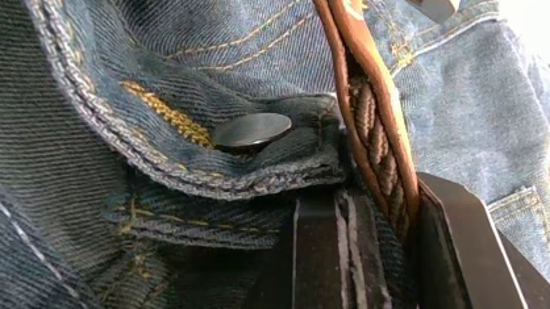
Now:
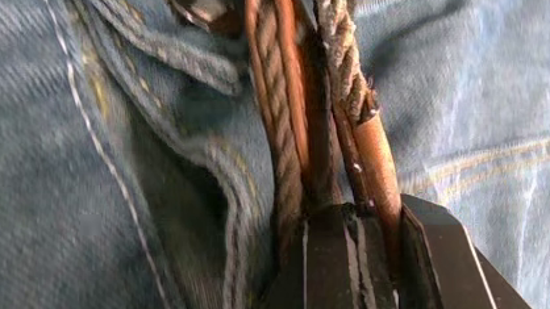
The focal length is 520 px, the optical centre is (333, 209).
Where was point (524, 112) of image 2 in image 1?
hidden
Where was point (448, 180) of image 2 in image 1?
hidden
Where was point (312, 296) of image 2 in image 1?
on the gripper
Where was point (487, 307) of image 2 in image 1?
on the gripper
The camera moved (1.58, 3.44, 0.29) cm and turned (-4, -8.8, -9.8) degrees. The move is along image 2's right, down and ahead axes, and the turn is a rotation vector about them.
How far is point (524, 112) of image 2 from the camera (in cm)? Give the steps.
Match in image 1: hidden, so can't triangulate
Estimated depth ≈ 23.3 cm
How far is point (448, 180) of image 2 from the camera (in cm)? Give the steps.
Match in image 1: hidden, so can't triangulate
Estimated depth ≈ 18.6 cm
